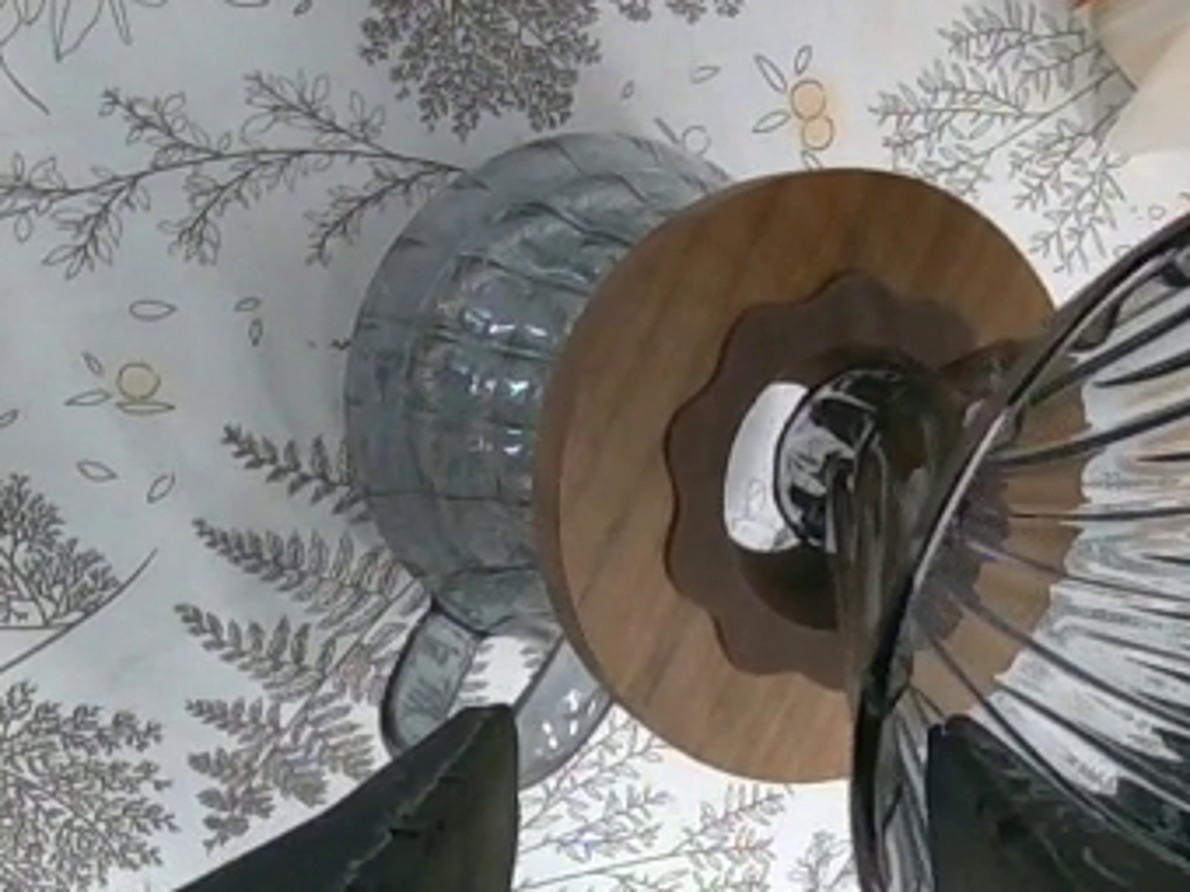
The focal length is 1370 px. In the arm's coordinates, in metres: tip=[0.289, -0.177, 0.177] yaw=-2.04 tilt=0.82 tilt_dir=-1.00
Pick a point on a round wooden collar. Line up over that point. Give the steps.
Round wooden collar: at (771, 239)
Spot straight below the gripper: (368, 537)
Error right in the image: about 0.039 m
Error up in the image: about 0.057 m
Image right, in the arm's axes = (cos(yaw), sin(yaw)) = (cos(-2.04), sin(-2.04)) = (-0.452, -0.892)
Image up, in the arm's axes = (-sin(yaw), cos(yaw)) = (0.892, -0.452)
Move = error right * image right + error up * image up = 0.039 * (-0.452, -0.892) + 0.057 * (0.892, -0.452) = (0.033, -0.061) m
Goal = tip + move = (0.289, -0.177) + (0.033, -0.061) = (0.322, -0.238) m
Distance to move = sqrt(0.033^2 + (-0.061)^2) = 0.069 m
Lined up before moving (within 0.02 m)? 0.069 >= 0.02, so no
